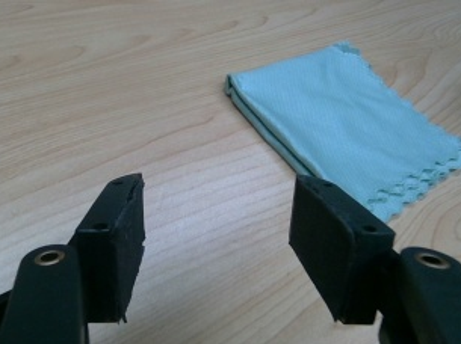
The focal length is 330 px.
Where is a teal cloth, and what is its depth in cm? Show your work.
Pixel: (346, 132)
Edges: (272, 64), (424, 193)
Apparent size = √((424 - 272)² + (193 - 64)²) = 199 px
Physical size ≈ 12.7 cm
Depth = focal length · physical size / apparent size = 330 · 12.7 / 199 = 21.1 cm
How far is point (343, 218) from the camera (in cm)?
7.4
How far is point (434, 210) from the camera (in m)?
0.187
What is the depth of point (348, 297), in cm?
7.2
